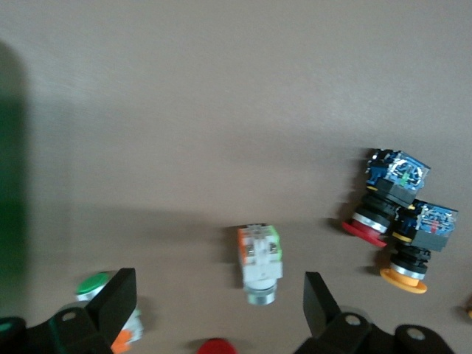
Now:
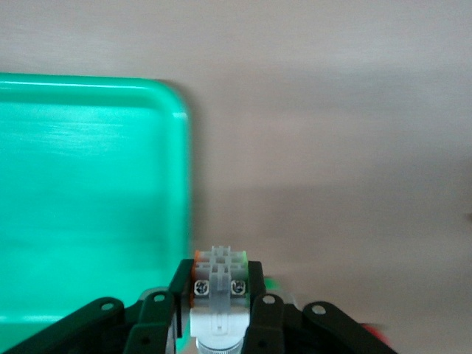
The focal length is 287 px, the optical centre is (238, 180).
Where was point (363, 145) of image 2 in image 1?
[213, 132]
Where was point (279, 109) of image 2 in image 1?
[120, 83]
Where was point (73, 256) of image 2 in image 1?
out of view
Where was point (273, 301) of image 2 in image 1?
on the gripper
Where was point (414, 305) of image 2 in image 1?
[284, 321]
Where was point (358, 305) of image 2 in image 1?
[222, 317]
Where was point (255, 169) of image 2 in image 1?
[95, 146]
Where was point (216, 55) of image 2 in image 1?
[48, 17]
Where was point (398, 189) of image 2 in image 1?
[255, 184]
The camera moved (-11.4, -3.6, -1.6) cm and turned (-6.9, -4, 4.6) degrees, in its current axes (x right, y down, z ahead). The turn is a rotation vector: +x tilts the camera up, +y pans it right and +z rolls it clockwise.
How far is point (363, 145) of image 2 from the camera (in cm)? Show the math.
In image 1: (213, 132)
Lens distortion: small
With the camera's turn undone = (213, 132) rotated by (6.9, 4, -4.6) degrees = (227, 97)
Shift in x = 227 - 363 = -136 px
Pixels from centre = 227 - 238 = -11 px
Depth = (focal length * move right - pixels from centre * move ahead) / shift = (287 * (-11.4) - (-11) * (-1.6)) / (-136) = (-3271.8 - 17.6) / (-136) = -3289.4 / (-136) = 24.2 cm
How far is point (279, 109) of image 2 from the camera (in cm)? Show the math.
In image 1: (120, 83)
Lens distortion: small
With the camera's turn undone = (120, 83) rotated by (6.9, 4, -4.6) degrees = (129, 55)
Shift in x = 129 - 279 = -150 px
Pixels from centre = 129 - 238 = -109 px
Depth = (focal length * move right - pixels from centre * move ahead) / shift = (287 * (-11.4) - (-109) * (-1.6)) / (-150) = (-3271.8 - 174.4) / (-150) = -3446.2 / (-150) = 23.0 cm
